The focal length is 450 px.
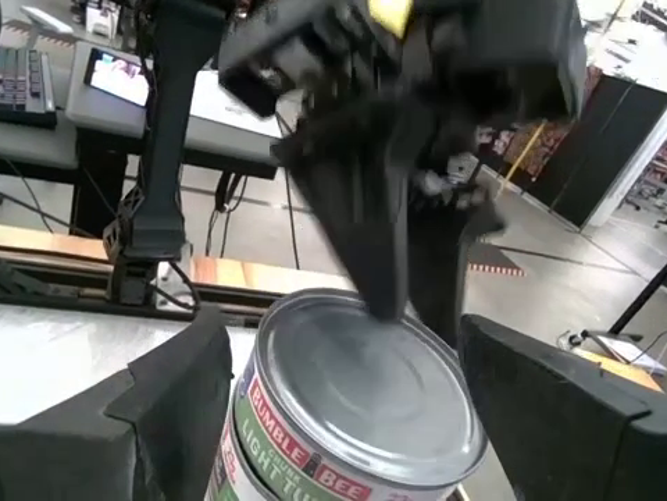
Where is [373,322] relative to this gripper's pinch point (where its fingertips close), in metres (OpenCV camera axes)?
(0.009, 0.006, 0.054)

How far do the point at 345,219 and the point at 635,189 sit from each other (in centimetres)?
578.7

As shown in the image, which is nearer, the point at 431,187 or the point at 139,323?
the point at 431,187

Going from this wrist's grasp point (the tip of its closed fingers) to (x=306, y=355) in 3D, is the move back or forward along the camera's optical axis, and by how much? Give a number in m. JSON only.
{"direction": "forward", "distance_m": 0.028}

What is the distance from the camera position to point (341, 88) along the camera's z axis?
166 mm

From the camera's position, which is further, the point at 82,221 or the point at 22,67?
the point at 22,67

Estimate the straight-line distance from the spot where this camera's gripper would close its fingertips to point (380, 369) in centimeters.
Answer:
4.2

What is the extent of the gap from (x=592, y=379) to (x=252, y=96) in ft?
0.48

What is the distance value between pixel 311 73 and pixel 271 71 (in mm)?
15

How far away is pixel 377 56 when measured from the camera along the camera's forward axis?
0.16m

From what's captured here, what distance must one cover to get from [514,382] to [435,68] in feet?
0.36

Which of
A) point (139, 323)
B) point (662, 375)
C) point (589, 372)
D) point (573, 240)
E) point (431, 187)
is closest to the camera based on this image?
point (589, 372)

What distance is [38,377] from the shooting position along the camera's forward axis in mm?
458

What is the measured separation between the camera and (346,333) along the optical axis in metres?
0.15

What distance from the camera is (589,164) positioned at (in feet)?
16.62

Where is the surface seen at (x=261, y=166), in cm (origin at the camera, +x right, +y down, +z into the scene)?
(-14.9, -17.3, 92.5)

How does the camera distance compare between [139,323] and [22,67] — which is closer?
[139,323]

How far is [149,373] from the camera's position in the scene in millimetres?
70

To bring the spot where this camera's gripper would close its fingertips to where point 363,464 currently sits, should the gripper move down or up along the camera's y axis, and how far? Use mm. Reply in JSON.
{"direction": "down", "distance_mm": 36}

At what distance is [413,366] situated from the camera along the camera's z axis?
15.3 cm

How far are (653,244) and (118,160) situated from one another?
5869mm

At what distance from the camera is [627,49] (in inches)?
184.78

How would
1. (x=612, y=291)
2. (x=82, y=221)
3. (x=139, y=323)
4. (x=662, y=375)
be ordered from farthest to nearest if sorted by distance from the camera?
(x=612, y=291) > (x=662, y=375) > (x=82, y=221) > (x=139, y=323)

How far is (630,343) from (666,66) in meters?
3.15

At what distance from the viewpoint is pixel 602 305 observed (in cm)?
365.2

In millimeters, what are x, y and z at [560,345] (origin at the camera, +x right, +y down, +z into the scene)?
(1399, 590, 2835)

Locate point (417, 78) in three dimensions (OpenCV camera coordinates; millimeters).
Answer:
(28, -58, 154)
